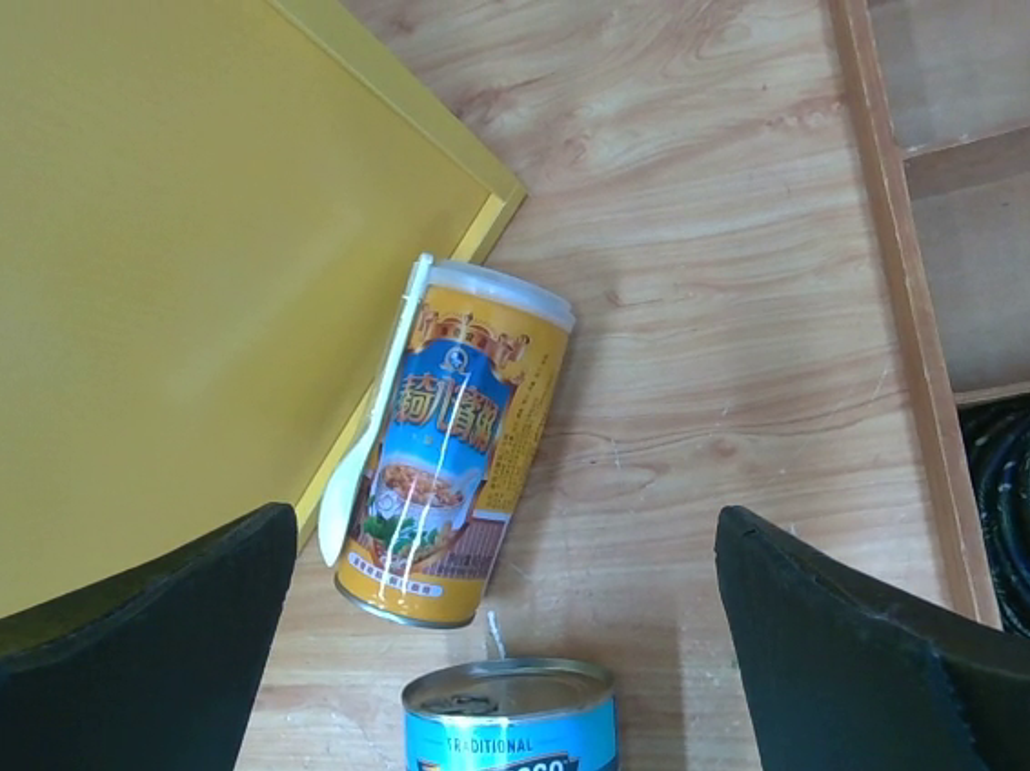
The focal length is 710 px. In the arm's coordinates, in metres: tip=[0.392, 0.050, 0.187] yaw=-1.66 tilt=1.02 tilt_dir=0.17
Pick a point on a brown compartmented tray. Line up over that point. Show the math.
Brown compartmented tray: at (985, 100)
Where the gripper would land: (668, 515)
Error right in the picture ≈ 0.126 m
Error up in the picture ≈ 0.158 m
Picture right, in the arm's axes = (cos(yaw), sin(yaw)) = (cos(-1.66), sin(-1.66)) = (-0.089, -0.996)
Picture up, in the arm's axes = (-sin(yaw), cos(yaw)) = (0.996, -0.089)
Move = error right × picture right + error up × picture up = 0.126 × (-0.089, -0.996) + 0.158 × (0.996, -0.089) = (0.146, -0.140) m
Target = tip + move = (0.392, 0.050) + (0.146, -0.140) = (0.538, -0.090) m
Distance to move = √(0.146² + (-0.140)²) = 0.202 m
Lined up before the move (within 0.02 m)? 0.202 ≥ 0.02, so no
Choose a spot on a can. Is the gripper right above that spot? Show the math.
Can: at (512, 740)
Where the gripper would land: (668, 515)
Error right in the picture ≈ -0.038 m
Error up in the picture ≈ -0.077 m
Picture right, in the arm's axes = (cos(yaw), sin(yaw)) = (cos(-1.66), sin(-1.66)) = (-0.089, -0.996)
Picture up, in the arm's axes = (-sin(yaw), cos(yaw)) = (0.996, -0.089)
Move = error right × picture right + error up × picture up = -0.038 × (-0.089, -0.996) + (-0.077) × (0.996, -0.089) = (-0.073, 0.045) m
Target = tip + move = (0.392, 0.050) + (-0.073, 0.045) = (0.319, 0.095) m
Distance to move = √((-0.073)² + 0.045²) = 0.086 m
Lined up (within 0.02 m)? 0.086 ≥ 0.02, so no
